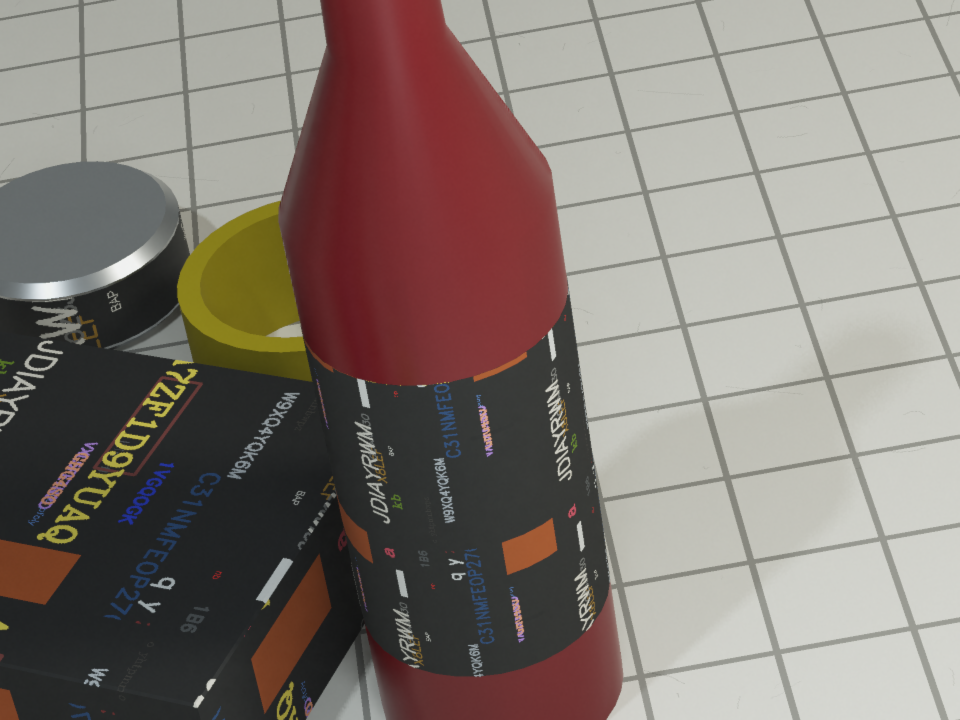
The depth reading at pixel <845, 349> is 103.7 cm.
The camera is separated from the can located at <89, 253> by 108.3 cm.
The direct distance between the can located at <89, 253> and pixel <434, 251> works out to 32.6 cm.
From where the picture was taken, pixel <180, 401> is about 97.1 cm away.
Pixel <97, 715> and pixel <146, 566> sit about 5.2 cm from each other.
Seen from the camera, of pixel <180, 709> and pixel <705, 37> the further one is pixel <705, 37>.
